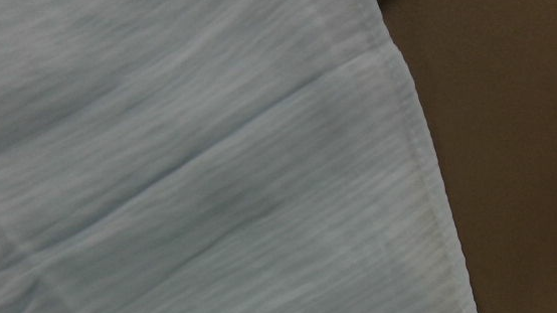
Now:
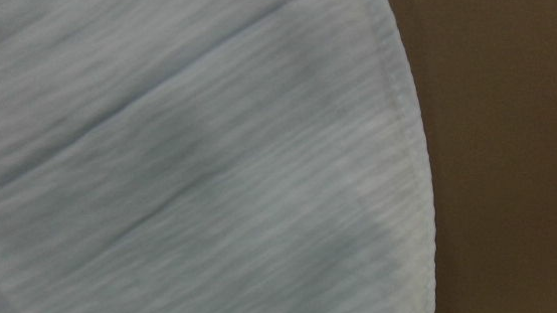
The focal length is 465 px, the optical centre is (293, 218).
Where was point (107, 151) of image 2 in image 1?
[167, 202]
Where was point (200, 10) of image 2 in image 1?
[247, 80]
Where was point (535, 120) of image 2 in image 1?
[542, 170]
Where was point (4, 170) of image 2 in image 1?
[80, 219]
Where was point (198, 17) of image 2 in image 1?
[246, 86]
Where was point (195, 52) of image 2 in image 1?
[243, 116]
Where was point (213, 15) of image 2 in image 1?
[259, 85]
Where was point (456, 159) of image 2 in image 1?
[472, 205]
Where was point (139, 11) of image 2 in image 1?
[195, 82]
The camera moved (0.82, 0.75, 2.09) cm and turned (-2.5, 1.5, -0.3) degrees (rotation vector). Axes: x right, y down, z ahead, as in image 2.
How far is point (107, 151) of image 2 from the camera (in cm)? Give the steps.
In image 1: (167, 202)
Lens distortion: small
Without the rotation = (167, 202) rotated by (2.5, -1.5, 0.3) degrees = (154, 181)
Shift in x = 154 − 107 = 47 px
Pixels from centre = 154 − 293 = -139 px
Depth = (focal length × move right − pixels from centre × move ahead) ÷ shift = (465 × 0.82 − (-139) × 2.09) ÷ 47 = (381.3 − (-290.51)) ÷ 47 = 671.81 ÷ 47 = 14.3 cm
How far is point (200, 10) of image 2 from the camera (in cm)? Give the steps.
In image 1: (247, 80)
Lens distortion: small
Without the rotation = (247, 80) rotated by (2.5, -1.5, 0.3) degrees = (235, 57)
Shift in y = 57 − 10 = 47 px
Pixels from centre = 57 − 218 = -161 px
Depth = (focal length × move down − pixels from centre × move ahead) ÷ shift = (465 × 0.75 − (-161) × 2.09) ÷ 47 = (348.75 − (-336.49)) ÷ 47 = 685.24 ÷ 47 = 14.6 cm
